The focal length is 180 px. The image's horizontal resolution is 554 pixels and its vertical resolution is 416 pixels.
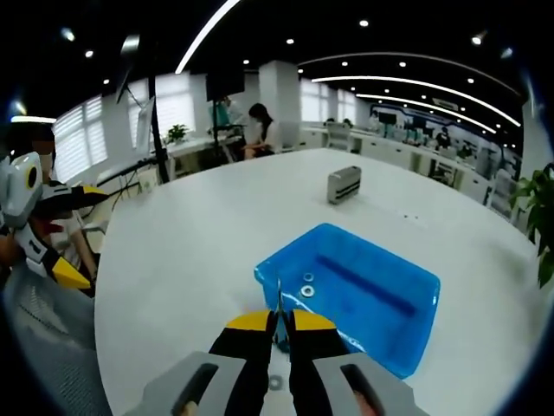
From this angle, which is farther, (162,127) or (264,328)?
(162,127)

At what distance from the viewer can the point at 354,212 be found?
361 millimetres

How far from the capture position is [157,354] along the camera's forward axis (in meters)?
0.12

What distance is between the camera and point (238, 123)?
5.675ft

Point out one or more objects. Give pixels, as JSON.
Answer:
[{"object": "washer", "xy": [275, 381]}, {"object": "tweezers", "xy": [279, 299]}]

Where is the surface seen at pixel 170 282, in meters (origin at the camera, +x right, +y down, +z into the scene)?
(-0.148, 0.082, 0.211)

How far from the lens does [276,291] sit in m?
0.15

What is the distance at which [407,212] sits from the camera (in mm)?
359

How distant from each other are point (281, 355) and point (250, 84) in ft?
17.17

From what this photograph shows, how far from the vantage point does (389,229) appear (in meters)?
0.31

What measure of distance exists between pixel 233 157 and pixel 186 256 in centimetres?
215.8

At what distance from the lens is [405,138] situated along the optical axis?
374.7 cm

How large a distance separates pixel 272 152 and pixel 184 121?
280.5 centimetres

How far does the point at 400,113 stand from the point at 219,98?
501.5 cm

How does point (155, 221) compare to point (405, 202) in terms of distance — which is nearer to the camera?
point (155, 221)

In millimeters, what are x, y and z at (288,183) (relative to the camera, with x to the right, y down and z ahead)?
(28, -112, 511)

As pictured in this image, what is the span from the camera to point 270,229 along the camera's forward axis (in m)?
0.32

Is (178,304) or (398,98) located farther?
(398,98)
